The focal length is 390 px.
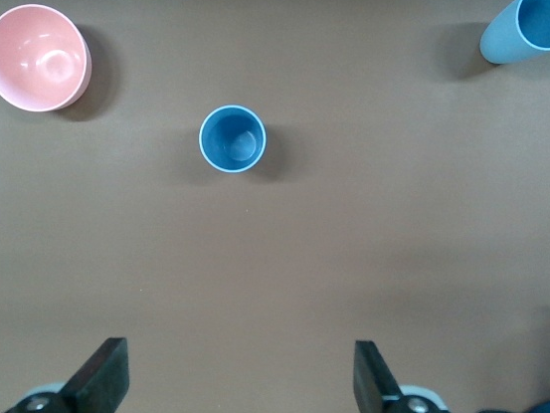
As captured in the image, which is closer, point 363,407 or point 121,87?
point 363,407

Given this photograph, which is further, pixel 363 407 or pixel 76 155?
pixel 76 155

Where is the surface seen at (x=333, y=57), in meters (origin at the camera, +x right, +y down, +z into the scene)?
(0.083, -0.211, 0.545)

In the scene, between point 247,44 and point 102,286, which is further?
point 102,286

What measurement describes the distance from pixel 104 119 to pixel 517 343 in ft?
2.309

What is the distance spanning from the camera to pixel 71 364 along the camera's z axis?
0.596 meters

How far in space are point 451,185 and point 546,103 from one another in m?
0.176

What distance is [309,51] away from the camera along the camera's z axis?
1.785 feet

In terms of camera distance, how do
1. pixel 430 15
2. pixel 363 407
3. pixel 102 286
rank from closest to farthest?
pixel 363 407, pixel 430 15, pixel 102 286

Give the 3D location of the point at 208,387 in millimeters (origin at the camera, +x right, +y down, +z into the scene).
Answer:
(-105, 284, 597)

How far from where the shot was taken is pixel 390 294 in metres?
0.578

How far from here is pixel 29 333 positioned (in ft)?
1.938

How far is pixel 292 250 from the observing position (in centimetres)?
57.3

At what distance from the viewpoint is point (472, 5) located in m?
0.537

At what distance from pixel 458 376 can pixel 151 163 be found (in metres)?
0.567

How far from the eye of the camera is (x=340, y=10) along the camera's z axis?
53.8 centimetres

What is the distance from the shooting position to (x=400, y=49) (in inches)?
21.37

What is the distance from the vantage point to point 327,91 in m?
0.550

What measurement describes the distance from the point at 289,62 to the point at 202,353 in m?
0.455

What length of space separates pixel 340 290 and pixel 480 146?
291mm

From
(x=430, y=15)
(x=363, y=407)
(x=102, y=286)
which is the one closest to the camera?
(x=363, y=407)

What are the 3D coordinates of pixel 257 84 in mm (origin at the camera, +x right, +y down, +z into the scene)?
(-26, -174, 549)

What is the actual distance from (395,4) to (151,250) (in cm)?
49.7
